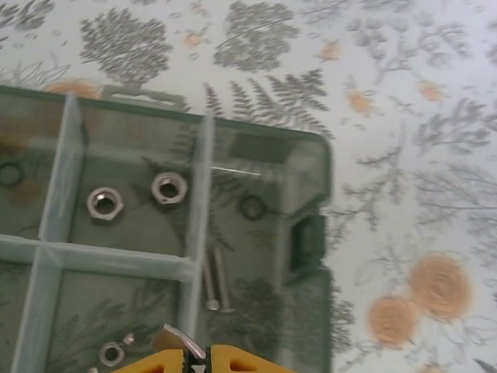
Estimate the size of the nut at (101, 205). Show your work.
Actual span ≈ 1.9 cm
Edge pixels: (86, 205), (122, 205)
Span in the image = 122 − 86 = 36 px
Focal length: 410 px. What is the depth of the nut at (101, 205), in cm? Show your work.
Distance from the camera = focal length × actual span / span in the image = 410 × 1.9 / 36 = 21.6 cm
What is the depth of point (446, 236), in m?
0.26
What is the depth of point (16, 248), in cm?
17.8
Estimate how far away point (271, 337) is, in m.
0.22
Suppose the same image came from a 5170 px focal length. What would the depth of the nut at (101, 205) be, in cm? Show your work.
Distance from the camera = focal length × actual span / span in the image = 5170 × 1.9 / 36 = 272.9 cm
